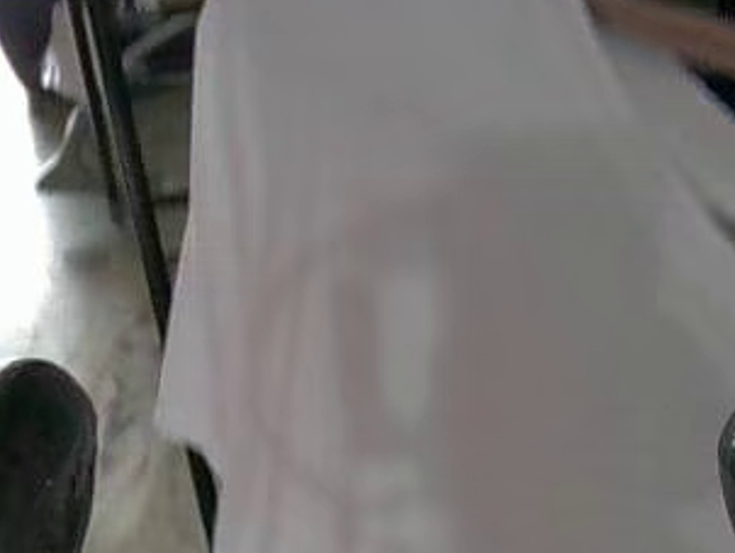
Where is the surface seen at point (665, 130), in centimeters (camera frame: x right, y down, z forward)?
(7.0, -3.4, 23.7)

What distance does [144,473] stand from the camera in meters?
1.008

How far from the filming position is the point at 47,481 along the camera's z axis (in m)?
0.083

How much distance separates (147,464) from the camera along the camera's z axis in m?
1.016

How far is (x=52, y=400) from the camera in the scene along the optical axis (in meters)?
0.090

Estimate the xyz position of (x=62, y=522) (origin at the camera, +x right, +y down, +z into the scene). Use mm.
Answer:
(-28, 23, 89)

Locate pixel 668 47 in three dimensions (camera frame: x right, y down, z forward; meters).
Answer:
(0.069, -0.052, 0.234)

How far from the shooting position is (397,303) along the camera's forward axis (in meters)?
0.283

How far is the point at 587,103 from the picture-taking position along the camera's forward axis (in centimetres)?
24.7

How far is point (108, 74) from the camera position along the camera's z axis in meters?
0.724

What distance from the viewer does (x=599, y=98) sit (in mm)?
245

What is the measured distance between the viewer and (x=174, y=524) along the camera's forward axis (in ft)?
3.147
